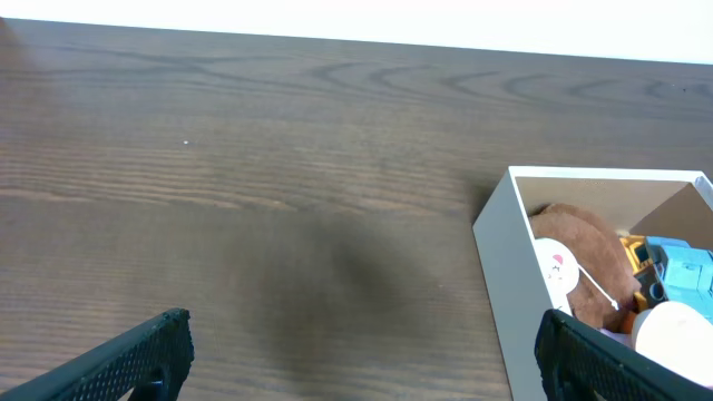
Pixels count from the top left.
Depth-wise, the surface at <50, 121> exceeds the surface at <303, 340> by 135 millimetres.
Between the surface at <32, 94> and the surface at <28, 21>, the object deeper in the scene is the surface at <28, 21>.
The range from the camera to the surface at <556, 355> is 82 millimetres.
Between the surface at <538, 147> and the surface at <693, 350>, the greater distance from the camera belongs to the surface at <538, 147>.
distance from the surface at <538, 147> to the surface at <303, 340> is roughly 383 millimetres
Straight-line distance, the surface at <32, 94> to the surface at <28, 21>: 198 millimetres.
